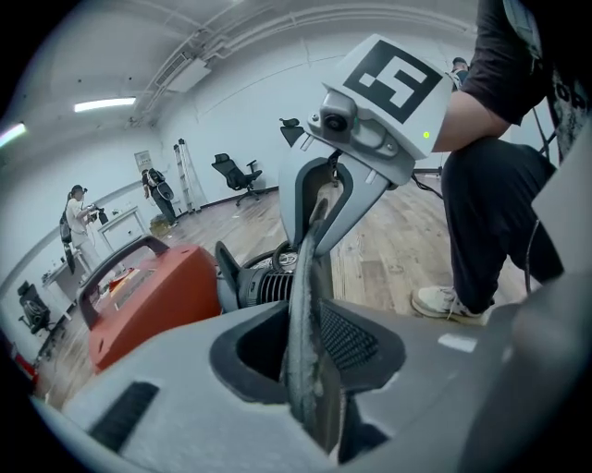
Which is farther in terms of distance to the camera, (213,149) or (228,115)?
(213,149)

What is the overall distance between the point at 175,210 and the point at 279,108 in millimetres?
4257

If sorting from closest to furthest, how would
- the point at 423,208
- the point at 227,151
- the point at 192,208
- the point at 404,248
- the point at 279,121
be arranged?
the point at 404,248, the point at 423,208, the point at 279,121, the point at 227,151, the point at 192,208

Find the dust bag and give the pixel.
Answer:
(310, 276)

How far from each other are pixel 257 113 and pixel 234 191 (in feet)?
6.022

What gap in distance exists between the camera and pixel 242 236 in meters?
1.238

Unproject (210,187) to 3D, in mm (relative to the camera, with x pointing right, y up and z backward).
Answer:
(-2397, 1213, -3248)

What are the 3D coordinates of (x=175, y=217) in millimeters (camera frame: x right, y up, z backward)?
(-3399, 405, -3033)

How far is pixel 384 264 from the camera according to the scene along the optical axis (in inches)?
23.20

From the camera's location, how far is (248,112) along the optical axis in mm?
2107

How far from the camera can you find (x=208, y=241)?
132.7cm

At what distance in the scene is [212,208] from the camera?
313.2 centimetres

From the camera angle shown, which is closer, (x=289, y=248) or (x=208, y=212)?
(x=289, y=248)

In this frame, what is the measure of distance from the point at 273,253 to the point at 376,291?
562mm

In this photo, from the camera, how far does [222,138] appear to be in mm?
2480

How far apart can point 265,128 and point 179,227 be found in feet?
8.604

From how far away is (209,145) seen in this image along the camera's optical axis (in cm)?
262.3

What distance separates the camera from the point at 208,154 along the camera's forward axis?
2755 mm
